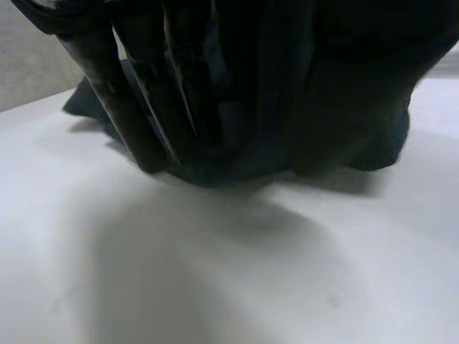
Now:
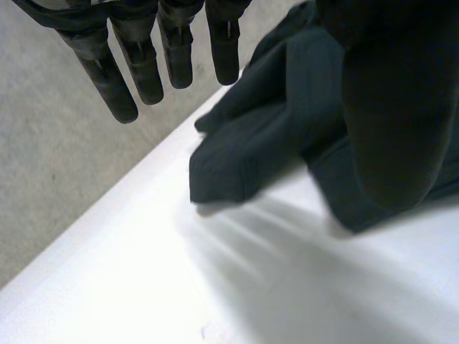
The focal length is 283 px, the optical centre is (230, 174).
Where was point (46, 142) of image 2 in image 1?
out of view
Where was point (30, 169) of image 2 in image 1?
out of view
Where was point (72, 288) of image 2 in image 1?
out of view
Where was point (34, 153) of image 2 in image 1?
out of view
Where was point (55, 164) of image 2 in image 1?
out of view
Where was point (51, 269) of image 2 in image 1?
out of view
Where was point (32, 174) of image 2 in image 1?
out of view
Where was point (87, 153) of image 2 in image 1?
out of view
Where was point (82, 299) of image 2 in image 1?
out of view
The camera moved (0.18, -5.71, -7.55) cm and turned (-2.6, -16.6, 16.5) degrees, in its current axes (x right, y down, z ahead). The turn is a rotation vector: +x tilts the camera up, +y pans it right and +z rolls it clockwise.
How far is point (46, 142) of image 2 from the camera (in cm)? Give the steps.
Same point in image 1: out of view, so can't triangulate
Depth: about 57.7 cm
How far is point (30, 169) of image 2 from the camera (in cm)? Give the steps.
Same point in image 1: out of view, so can't triangulate
Depth: about 57.1 cm
